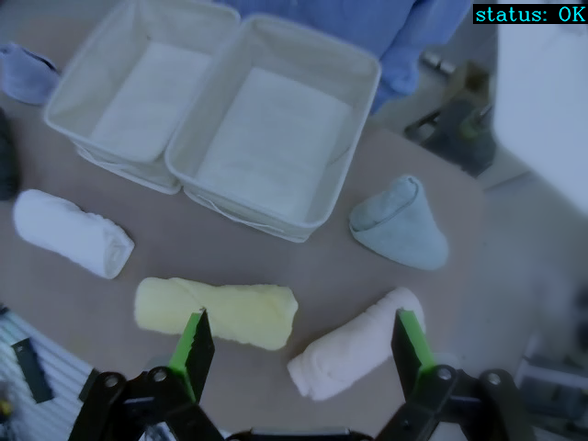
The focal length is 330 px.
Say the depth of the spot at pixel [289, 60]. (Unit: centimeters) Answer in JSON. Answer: {"answer_cm": 51.5}
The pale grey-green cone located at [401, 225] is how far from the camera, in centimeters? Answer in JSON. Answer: {"answer_cm": 42.4}
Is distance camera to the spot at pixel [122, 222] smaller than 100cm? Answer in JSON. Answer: {"answer": true}
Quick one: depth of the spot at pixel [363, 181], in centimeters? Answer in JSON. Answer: {"answer_cm": 57.0}
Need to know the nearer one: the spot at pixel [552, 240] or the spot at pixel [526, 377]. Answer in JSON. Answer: {"answer": "spot at pixel [526, 377]"}
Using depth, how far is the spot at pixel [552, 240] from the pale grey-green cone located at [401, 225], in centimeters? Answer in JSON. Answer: {"answer_cm": 203.5}
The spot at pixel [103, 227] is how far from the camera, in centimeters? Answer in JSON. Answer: {"answer_cm": 42.6}
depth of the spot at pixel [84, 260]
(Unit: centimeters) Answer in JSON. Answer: {"answer_cm": 41.6}
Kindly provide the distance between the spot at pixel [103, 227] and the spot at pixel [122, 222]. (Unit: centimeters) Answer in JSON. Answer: {"answer_cm": 7.3}
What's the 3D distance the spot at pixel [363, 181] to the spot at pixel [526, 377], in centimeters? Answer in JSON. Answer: {"answer_cm": 181.6}
